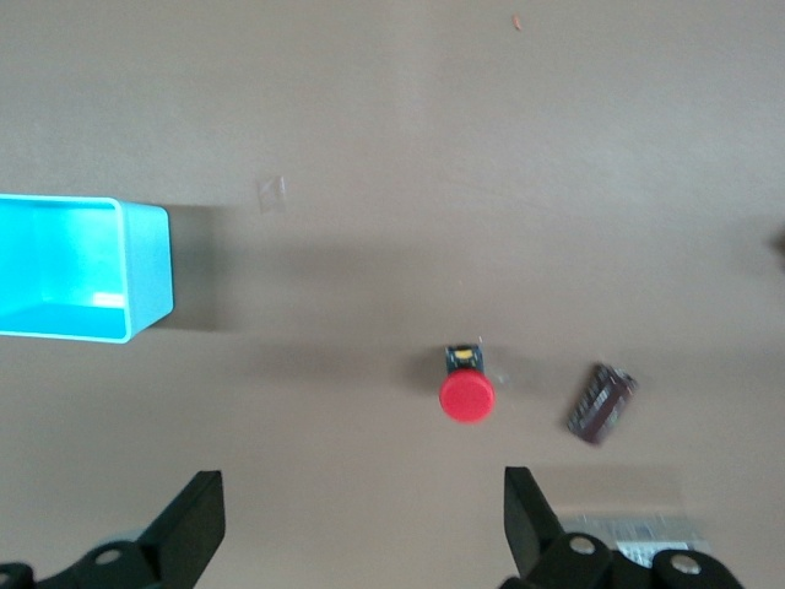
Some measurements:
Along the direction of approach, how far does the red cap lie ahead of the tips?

The red cap is 164 millimetres ahead.

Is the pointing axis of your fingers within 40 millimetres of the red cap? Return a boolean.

false

